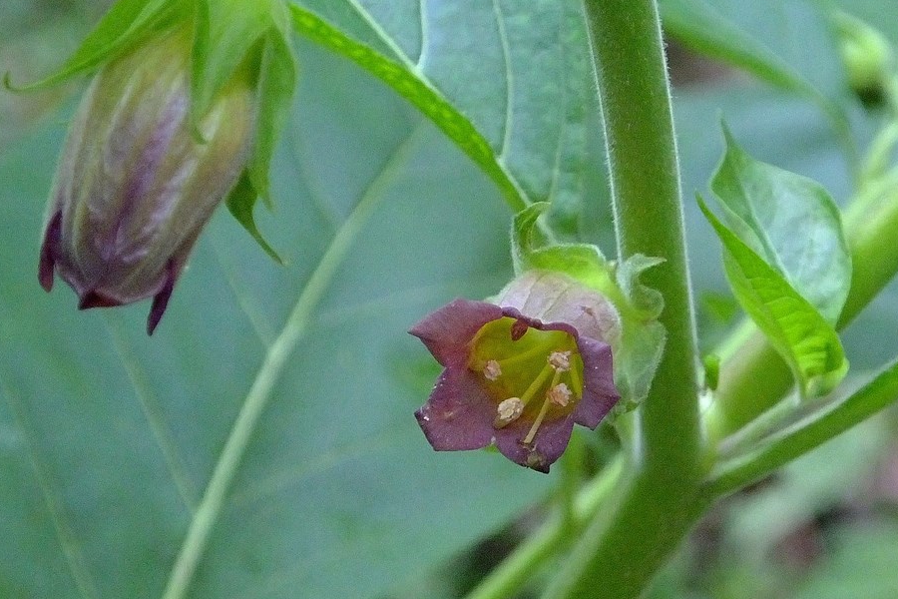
How far back from the lens is the small green leaflet located at (784, 263)?
=> 16 cm
How wide is the small green leaflet located at (784, 263), for grasping purposes?
=> 1 cm
How much distance separates the camera from the purple petal lobe located at (454, 330)?
=> 15 cm
